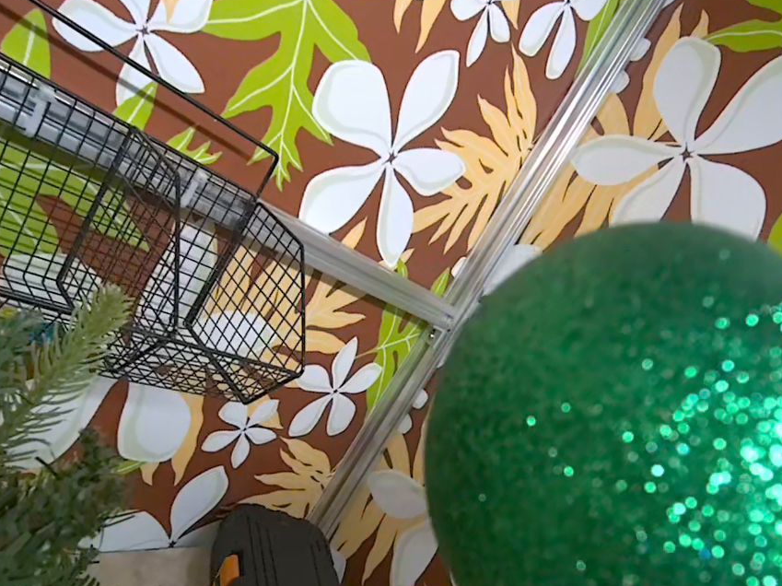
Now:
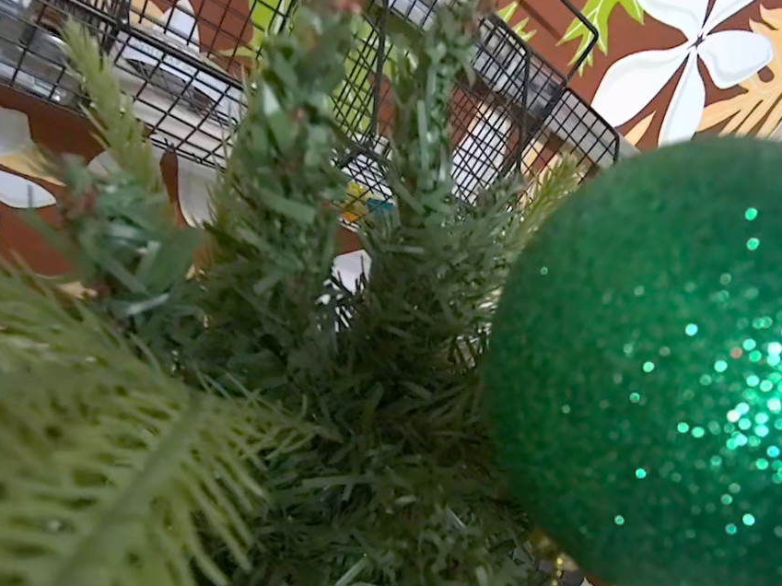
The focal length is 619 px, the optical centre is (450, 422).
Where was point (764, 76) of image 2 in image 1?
[463, 184]
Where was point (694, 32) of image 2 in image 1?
[386, 150]
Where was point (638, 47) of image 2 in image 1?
[333, 164]
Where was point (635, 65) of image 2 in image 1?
[334, 180]
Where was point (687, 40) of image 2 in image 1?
[380, 157]
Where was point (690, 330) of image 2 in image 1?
moved
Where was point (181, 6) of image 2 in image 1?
out of view
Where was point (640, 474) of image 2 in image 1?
moved
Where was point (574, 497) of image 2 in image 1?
moved
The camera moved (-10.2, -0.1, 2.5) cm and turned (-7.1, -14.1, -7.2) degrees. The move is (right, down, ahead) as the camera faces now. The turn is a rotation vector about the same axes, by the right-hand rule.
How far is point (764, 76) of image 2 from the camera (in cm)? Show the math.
Same point in image 1: (463, 184)
Lens distortion: small, but non-square pixels can throw off triangulation
Depth by eye ~ 65.1 cm
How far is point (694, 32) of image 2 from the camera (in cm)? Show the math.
Same point in image 1: (386, 150)
Lens distortion: small, but non-square pixels can throw off triangulation
Depth by eye ~ 56.8 cm
